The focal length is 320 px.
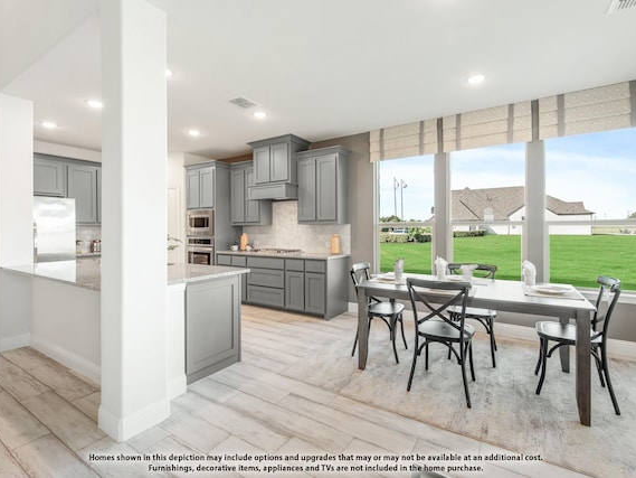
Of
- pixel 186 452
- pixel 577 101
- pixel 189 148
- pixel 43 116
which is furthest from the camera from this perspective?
pixel 189 148

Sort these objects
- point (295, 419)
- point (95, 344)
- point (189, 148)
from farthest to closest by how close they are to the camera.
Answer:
point (189, 148)
point (95, 344)
point (295, 419)

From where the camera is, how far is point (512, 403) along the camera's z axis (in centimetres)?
236

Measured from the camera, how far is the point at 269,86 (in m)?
3.39

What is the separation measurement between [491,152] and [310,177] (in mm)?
2525

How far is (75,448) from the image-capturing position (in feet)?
6.01

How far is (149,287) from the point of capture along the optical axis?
2019mm

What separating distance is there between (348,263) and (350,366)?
231 cm

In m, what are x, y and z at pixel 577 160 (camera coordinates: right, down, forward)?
(2.94, -0.89, 3.69)

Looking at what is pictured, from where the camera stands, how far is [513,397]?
243 cm

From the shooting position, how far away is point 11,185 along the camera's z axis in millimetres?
3289

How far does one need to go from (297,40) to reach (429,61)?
3.91ft

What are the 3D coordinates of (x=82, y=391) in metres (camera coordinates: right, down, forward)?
(-1.83, 1.18, 2.49)

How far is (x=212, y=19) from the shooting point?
2.32m

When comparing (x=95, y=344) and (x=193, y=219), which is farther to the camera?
(x=193, y=219)

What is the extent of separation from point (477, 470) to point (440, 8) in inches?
112

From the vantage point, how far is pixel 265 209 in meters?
5.75

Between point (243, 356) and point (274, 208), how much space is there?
319 cm

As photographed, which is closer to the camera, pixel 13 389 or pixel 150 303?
pixel 150 303

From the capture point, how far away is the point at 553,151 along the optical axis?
12.4 ft

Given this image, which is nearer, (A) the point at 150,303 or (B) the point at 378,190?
(A) the point at 150,303

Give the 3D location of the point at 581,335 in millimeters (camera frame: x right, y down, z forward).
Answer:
(1740, 635, 2142)

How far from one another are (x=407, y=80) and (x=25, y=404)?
4.17m
